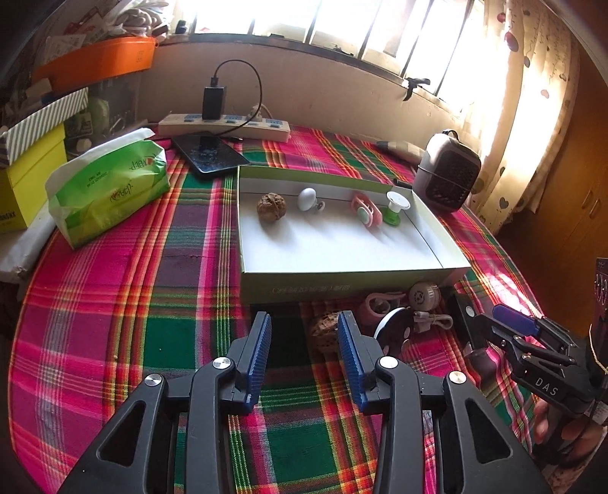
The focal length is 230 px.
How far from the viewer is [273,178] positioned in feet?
0.800

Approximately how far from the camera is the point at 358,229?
0.256 metres

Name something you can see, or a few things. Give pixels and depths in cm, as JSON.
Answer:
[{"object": "walnut", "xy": [271, 206], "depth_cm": 21.1}, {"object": "shallow white box", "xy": [342, 272], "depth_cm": 15.5}, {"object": "white knob", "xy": [307, 198], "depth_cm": 23.7}, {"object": "power strip", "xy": [224, 125], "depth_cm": 34.9}, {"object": "green tissue pack", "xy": [108, 191], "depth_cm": 15.6}, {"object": "pink clip", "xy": [366, 215], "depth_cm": 25.8}]

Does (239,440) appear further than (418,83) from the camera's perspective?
No

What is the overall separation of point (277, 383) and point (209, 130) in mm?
404

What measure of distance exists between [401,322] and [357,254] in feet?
0.296

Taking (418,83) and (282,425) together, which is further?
(418,83)

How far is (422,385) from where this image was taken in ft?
0.220

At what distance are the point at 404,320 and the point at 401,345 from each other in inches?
0.78

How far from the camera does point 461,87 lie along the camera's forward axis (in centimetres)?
46.3

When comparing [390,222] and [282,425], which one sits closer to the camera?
[282,425]

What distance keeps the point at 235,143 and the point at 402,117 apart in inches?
19.27

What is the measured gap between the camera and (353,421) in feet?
0.395

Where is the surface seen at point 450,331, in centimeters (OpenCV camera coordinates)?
(14.4, 7.2, 18.9)

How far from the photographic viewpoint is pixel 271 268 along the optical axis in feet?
0.618

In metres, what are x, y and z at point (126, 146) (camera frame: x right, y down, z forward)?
(-0.182, -0.115, 0.168)

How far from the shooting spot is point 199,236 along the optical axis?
195mm

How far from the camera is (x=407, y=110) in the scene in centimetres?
52.6
